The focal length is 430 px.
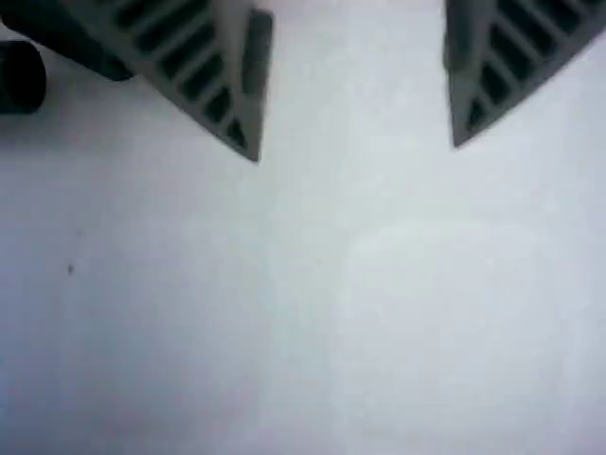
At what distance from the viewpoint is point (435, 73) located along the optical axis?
18.3cm

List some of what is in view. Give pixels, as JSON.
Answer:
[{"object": "black sleeve", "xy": [20, 76]}]

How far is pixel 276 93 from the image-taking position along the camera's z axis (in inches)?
7.19
